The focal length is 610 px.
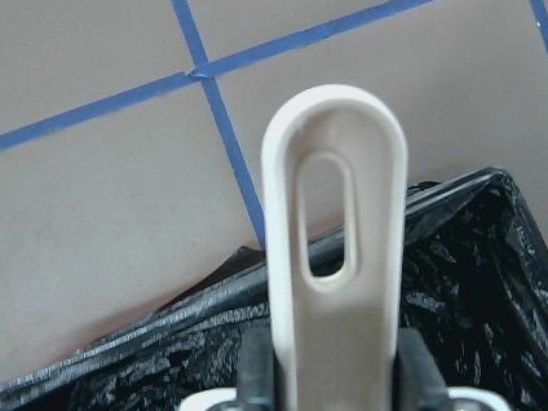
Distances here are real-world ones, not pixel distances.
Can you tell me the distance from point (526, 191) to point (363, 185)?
12.74 inches

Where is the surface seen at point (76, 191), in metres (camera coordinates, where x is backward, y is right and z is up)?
(-0.404, -0.130, 0.009)

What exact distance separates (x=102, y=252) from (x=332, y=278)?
0.286m

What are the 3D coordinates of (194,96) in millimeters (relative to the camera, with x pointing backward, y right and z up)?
(-409, -53, 73)

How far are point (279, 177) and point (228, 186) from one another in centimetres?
27.7

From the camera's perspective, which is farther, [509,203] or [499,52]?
[499,52]

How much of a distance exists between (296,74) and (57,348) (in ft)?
0.798

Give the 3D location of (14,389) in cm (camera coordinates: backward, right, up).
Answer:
(-29.8, -12.7, -9.0)

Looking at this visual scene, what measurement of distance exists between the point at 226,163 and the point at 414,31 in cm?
15.9

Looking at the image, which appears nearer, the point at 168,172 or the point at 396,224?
the point at 396,224

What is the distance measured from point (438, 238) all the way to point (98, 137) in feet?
0.775

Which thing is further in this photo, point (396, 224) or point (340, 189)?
point (340, 189)

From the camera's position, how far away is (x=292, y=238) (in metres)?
0.144

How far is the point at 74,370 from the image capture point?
0.302m

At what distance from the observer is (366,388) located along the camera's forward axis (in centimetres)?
15.3

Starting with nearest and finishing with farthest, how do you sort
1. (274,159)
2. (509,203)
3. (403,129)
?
(274,159) < (509,203) < (403,129)

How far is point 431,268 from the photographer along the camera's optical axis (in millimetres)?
404

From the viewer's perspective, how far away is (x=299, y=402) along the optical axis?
157mm

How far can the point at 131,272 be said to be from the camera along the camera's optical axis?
1.332 feet

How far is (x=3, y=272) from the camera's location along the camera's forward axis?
0.401 metres

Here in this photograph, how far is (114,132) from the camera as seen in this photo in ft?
1.330

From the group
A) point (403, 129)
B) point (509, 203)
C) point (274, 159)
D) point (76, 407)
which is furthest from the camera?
point (403, 129)

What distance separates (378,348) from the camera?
0.149 meters
